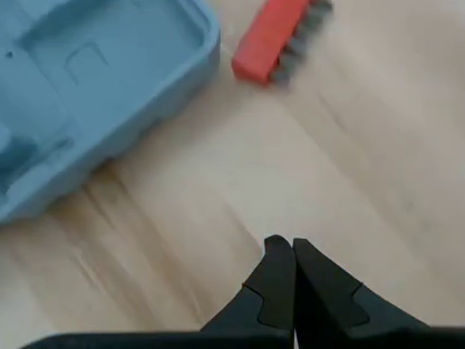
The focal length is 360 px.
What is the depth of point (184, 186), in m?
0.152
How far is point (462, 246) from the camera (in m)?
0.136
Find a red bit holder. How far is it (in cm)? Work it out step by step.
Location: (290, 17)
Edge pixels: (254, 21), (304, 51)
Span in pixels = sqrt((304 - 254)^2 + (51 - 21)^2) = 58 px
Physical span: about 2.4 cm
Depth = focal length * physical span / span in pixels = 360 * 2.4 / 58 = 14.9 cm
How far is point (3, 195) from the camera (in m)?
0.144
